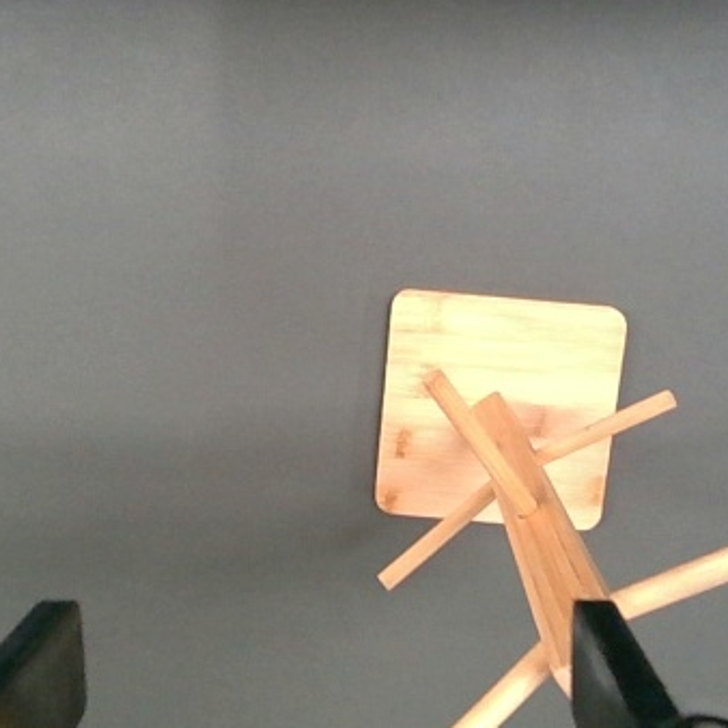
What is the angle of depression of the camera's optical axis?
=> 80 degrees
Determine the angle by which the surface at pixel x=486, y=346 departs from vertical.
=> 89 degrees
